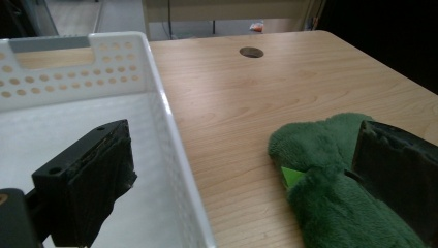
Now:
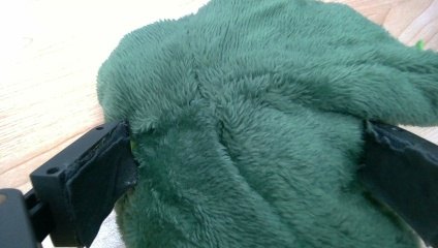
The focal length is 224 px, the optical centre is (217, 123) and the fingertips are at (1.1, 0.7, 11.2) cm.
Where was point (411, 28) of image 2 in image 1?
out of view
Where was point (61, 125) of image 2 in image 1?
[241, 163]
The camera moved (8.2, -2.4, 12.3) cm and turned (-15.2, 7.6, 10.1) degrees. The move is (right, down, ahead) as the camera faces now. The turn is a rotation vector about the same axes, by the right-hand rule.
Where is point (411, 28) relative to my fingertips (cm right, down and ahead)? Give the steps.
Match in image 1: out of view, so can't triangulate
Depth ~ 19.8 cm
Right of the camera ~ 17.3 cm
Down from the camera ~ -8.5 cm
From the fingertips = (right, down, depth) - fingertips = (17.3, -8.5, 19.8) - (1.1, 0.7, 11.2) = (16.2, -9.2, 8.6) cm
Between the fingers? no
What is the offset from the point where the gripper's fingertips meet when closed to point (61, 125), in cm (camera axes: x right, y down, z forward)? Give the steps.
Match in image 1: (241, 163)
Lens distortion: small
Without the rotation = (241, 163) rotated by (15.2, -7.6, -10.1) degrees = (212, 101)
Parallax in x = 212 - 61 = 151 px
Pixels from centre = 212 - 217 = -5 px
Depth = (focal length * move right - pixels from centre * move ahead) / parallax = (224 * 8.2 - (-5) * 12.3) / 151 = (1836.8 - (-61.5)) / 151 = 1898.3 / 151 = 12.6 cm
Right of the camera = (x - centre x) * depth / focal length = (61 - 217) * 12.6 / 224 = -8.8 cm
Down from the camera = (y - centre y) * depth / focal length = (125 - 123) * 12.6 / 224 = 0.1 cm
From the fingertips = (right, down, depth) - fingertips = (-8.8, 0.1, 12.6) - (1.1, 0.7, 11.2) = (-9.9, -0.6, 1.4) cm
Between the fingers? no
